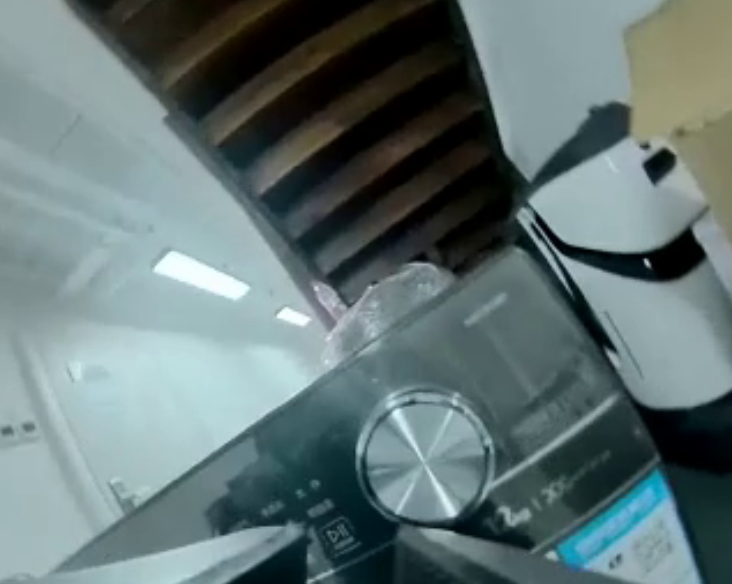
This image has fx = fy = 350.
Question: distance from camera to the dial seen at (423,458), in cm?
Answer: Roughly 14.2 cm from the viewpoint.

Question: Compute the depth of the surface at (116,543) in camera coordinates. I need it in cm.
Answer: About 18.4 cm from the camera.

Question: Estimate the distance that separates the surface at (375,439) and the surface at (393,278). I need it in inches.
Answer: Around 37.5 in, point to point.

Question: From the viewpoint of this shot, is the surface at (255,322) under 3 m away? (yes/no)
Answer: no

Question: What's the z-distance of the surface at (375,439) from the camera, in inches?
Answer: Roughly 5.9 in.

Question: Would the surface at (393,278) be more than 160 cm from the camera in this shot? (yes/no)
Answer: no

